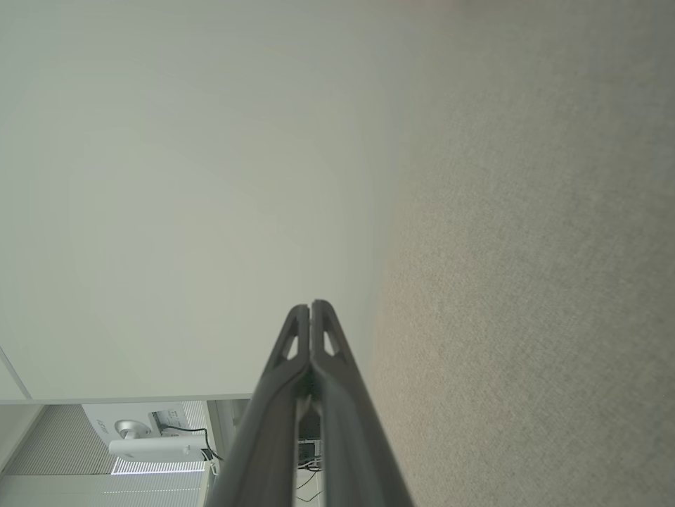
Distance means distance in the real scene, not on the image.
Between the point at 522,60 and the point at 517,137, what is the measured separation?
1.60 inches

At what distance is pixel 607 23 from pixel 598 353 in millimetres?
132

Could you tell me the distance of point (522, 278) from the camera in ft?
0.618

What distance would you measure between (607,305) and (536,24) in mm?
143

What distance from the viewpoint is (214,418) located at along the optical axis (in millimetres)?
1087

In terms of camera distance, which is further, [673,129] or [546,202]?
[546,202]

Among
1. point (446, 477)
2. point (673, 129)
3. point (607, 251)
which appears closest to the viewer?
point (673, 129)

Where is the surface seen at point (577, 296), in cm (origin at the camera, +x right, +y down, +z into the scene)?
(10.3, 1.9, 15.5)

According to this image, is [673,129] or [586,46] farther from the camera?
[586,46]

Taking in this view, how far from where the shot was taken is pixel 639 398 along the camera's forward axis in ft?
0.419

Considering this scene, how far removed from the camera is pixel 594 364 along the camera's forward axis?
14.6cm

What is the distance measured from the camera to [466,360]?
0.235 metres

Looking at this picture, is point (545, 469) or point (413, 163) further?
point (413, 163)

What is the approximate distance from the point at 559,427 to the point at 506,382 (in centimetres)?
3.7

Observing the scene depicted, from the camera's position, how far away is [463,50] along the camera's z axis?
26.3 centimetres

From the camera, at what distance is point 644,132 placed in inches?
5.24

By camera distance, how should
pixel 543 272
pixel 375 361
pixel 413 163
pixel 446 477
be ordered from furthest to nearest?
pixel 375 361 → pixel 413 163 → pixel 446 477 → pixel 543 272

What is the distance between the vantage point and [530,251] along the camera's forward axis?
7.24 inches

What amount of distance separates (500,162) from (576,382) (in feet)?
0.406

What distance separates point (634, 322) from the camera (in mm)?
132

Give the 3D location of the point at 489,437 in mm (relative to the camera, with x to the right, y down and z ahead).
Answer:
(91, 112, 208)

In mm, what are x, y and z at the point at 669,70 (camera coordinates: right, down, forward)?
(111, -62, 125)

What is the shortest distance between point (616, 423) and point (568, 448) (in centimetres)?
3.0
